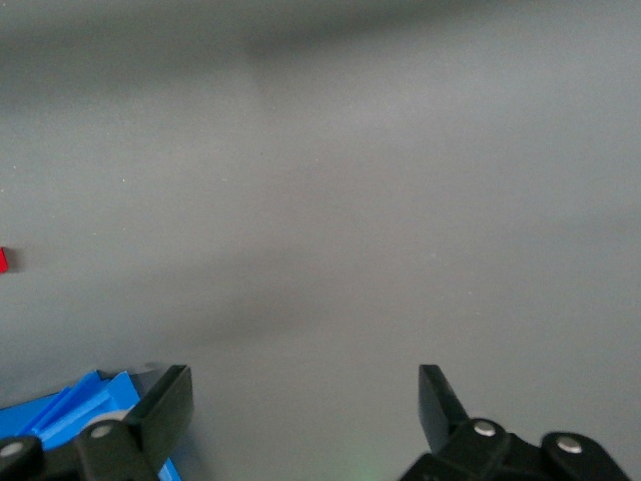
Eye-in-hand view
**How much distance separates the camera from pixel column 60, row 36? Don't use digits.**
forty-nine centimetres

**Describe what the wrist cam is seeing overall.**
Mostly a bare, smooth grey surface with a few soft shadows and tiny light specks. Two black gripper fingers with silver screws come in at the bottom, with a bright blue object partly hidden behind the left one. A small bit of something red is cut off at the left edge.

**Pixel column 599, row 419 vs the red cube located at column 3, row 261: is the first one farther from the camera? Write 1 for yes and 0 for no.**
1

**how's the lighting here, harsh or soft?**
Soft and fairly dim, with blurry-edged shadows on the grey surface.

